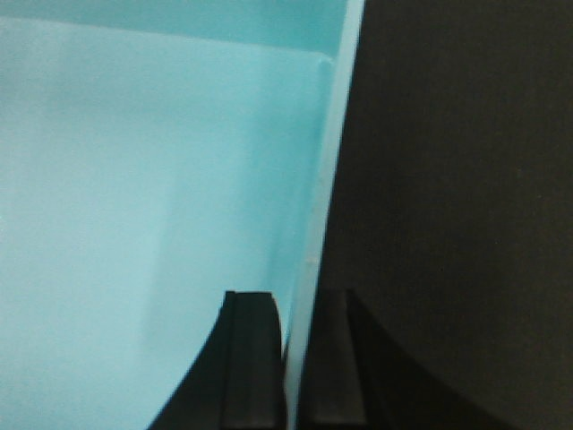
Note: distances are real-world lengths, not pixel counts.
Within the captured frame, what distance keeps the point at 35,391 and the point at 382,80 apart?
251 mm

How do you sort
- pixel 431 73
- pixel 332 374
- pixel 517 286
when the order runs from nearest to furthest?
pixel 332 374 → pixel 517 286 → pixel 431 73

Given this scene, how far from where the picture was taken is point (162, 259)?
0.207m

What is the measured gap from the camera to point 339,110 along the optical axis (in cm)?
12.3

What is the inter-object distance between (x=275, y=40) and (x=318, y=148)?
0.056 m

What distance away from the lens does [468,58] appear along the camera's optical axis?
0.924 ft

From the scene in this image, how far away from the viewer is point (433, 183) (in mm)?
267

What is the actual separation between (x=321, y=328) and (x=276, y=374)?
0.017 m

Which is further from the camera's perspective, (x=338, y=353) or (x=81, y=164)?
(x=81, y=164)

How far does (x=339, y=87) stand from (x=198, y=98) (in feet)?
0.380

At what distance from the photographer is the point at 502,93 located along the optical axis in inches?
10.78

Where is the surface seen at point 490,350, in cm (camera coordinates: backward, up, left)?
(-24.4, -8.1, -11.2)

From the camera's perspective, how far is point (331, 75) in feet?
0.724

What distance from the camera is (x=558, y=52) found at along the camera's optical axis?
0.903ft

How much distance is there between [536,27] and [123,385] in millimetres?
310

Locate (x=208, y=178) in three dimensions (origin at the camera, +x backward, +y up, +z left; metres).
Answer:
(-0.211, 0.011, 0.036)

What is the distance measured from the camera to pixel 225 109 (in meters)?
0.217

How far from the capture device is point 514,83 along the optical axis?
0.900 ft

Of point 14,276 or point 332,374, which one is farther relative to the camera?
point 14,276

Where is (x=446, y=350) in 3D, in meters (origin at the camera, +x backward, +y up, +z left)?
(-0.245, -0.082, -0.089)

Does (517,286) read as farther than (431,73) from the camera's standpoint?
No

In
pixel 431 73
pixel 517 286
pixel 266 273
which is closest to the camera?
pixel 266 273

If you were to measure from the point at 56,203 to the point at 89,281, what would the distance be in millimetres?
41
